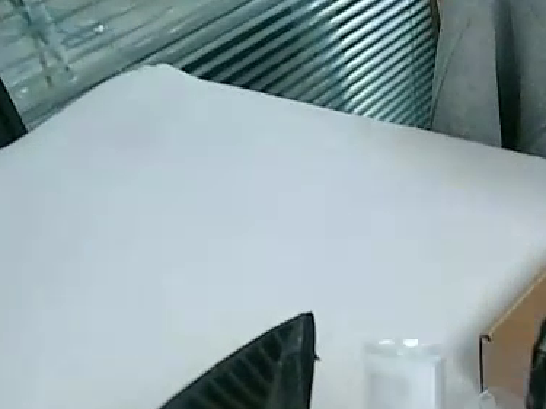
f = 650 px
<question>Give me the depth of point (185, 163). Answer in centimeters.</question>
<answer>65.1 centimeters or so.</answer>
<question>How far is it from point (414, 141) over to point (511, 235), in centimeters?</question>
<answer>~16.2 centimeters</answer>
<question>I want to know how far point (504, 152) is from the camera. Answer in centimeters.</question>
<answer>Estimated at 58.7 centimeters.</answer>
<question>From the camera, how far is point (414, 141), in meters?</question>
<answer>I'd estimate 0.625 meters.</answer>
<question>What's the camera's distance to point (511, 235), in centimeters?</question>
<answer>Looks like 49.7 centimeters.</answer>
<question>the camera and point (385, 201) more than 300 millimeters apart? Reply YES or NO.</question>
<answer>YES.</answer>
